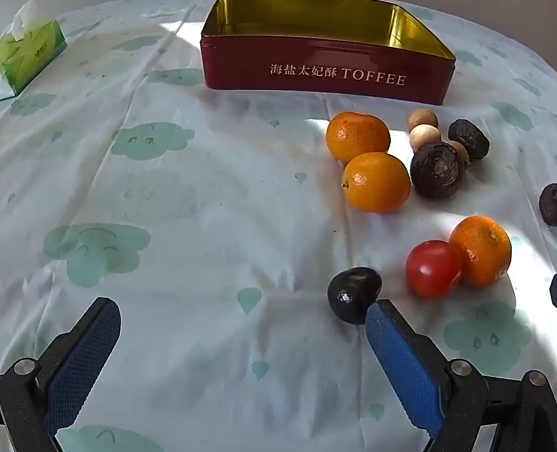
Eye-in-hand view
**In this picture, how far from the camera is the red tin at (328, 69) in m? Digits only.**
0.24

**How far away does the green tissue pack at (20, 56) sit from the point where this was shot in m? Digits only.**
0.25

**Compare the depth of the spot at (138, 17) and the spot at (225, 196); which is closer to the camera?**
spot at (225, 196)

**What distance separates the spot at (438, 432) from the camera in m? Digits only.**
0.05

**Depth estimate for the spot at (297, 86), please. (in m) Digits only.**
0.25

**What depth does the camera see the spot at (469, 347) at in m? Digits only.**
0.14

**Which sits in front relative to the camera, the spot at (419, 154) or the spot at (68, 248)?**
spot at (68, 248)

